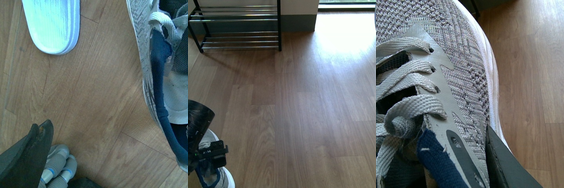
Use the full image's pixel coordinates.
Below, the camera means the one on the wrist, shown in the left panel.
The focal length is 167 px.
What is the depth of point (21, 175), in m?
0.069
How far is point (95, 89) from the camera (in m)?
0.276
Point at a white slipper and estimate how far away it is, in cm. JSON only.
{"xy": [54, 17], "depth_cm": 24.5}
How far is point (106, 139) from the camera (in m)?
0.301
